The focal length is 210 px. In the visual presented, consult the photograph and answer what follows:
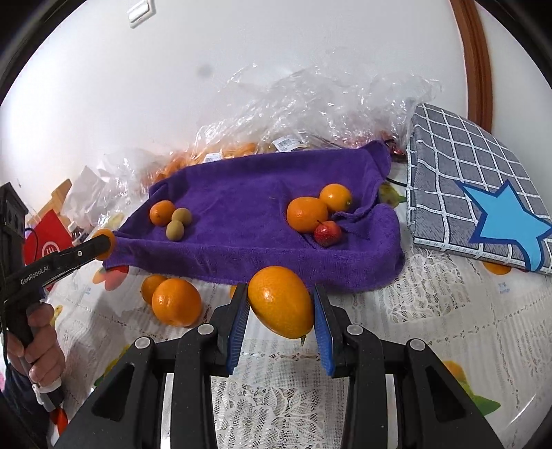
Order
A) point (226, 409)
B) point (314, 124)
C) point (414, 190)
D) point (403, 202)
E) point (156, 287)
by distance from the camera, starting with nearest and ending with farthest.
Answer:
point (226, 409) → point (156, 287) → point (414, 190) → point (403, 202) → point (314, 124)

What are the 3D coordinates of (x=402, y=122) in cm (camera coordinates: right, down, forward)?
(17.7, -16.4, 23.9)

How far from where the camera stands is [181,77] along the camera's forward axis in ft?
1.238

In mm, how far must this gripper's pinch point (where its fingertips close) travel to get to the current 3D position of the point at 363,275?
59

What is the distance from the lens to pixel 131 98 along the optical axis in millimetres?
408

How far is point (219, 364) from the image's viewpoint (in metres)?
0.064

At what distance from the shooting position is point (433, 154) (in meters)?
0.218

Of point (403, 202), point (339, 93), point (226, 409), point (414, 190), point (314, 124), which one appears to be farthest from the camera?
point (314, 124)

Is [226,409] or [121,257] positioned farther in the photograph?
[121,257]

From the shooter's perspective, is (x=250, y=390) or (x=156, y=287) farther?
(x=156, y=287)

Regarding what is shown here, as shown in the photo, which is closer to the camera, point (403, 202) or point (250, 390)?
point (250, 390)

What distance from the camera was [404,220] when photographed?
0.204 m

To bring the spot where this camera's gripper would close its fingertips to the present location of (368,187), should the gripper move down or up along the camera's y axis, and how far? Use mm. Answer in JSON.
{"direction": "up", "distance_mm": 88}

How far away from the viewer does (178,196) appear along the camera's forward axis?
0.341 m

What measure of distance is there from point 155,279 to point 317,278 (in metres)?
0.146

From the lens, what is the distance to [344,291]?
0.158 metres

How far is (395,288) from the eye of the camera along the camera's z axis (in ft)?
0.485

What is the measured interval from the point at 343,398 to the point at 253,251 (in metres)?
0.121

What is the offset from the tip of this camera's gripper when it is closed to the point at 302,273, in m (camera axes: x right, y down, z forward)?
(0.015, -0.009, 0.023)

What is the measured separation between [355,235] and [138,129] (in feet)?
2.132

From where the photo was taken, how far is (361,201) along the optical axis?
0.739 feet

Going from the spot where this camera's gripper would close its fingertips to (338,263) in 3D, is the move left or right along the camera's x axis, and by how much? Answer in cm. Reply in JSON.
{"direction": "right", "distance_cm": 3.9}

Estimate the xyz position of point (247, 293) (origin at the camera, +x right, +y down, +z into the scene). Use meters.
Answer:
(-0.017, 0.031, 0.110)

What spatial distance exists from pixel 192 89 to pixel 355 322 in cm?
56.2

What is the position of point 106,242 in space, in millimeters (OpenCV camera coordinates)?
(-176, 7, 165)

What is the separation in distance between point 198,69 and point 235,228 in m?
0.431

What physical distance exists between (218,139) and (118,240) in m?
0.298
